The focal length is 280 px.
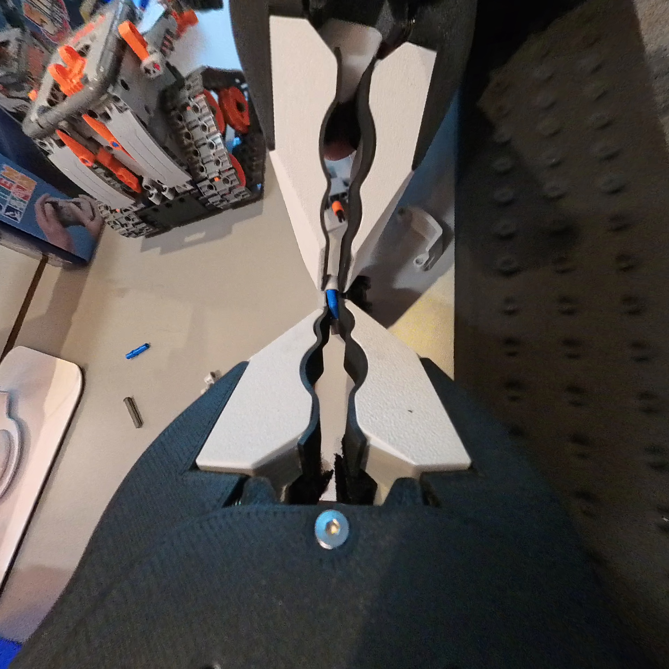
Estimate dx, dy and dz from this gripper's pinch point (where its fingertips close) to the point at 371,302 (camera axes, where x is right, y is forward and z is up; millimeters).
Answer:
(25, 41, 6)

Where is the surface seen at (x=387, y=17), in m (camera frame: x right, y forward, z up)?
(0.020, 0.107, 0.121)

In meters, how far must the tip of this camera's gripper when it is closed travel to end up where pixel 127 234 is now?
0.265

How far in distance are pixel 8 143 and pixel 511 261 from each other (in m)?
0.444

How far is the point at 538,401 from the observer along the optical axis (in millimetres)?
128

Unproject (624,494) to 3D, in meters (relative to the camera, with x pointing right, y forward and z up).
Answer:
(0.114, 0.111, -0.063)

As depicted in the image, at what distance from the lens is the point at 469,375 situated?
0.145 metres

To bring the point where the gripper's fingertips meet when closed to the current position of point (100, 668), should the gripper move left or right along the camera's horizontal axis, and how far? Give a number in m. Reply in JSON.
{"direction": "left", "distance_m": 0.030}

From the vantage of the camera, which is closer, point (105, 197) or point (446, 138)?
point (446, 138)

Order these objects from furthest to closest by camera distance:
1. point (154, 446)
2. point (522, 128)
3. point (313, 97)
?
point (522, 128)
point (313, 97)
point (154, 446)

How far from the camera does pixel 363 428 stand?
7.1 centimetres

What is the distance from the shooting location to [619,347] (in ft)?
0.405

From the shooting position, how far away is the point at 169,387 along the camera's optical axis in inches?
9.32

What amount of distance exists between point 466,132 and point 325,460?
228 millimetres

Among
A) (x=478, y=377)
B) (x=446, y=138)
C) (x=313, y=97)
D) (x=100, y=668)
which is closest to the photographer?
(x=100, y=668)

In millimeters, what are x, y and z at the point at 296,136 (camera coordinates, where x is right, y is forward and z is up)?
(-15, 114, 81)

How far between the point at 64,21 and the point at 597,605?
0.571 metres

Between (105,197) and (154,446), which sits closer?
(154,446)

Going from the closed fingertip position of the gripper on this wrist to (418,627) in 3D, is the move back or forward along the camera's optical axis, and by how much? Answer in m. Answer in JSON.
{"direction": "back", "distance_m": 0.113}

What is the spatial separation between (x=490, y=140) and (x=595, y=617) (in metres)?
0.215

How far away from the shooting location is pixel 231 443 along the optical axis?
68 mm

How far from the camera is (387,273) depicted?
0.638 feet

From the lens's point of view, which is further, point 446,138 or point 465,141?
point 446,138

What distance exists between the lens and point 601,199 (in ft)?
0.466

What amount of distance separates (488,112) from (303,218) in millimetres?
151

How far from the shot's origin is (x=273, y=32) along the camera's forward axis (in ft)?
0.334

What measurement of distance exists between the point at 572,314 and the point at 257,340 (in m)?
0.193
